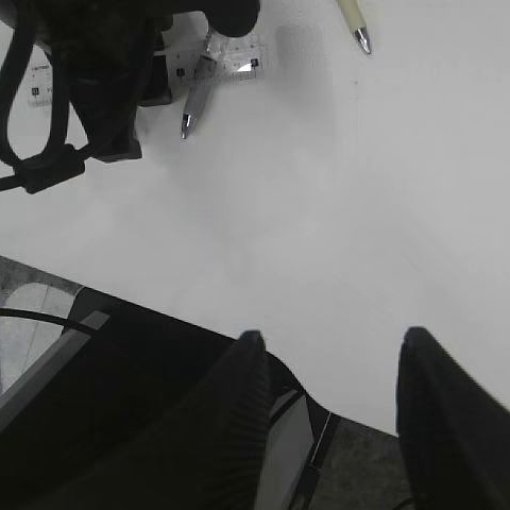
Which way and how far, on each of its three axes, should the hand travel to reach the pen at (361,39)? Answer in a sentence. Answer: Seen from the gripper's frame, the fingertips reach the pen at (361,39) by moving 27 millimetres right, 48 millimetres up and 266 millimetres forward.
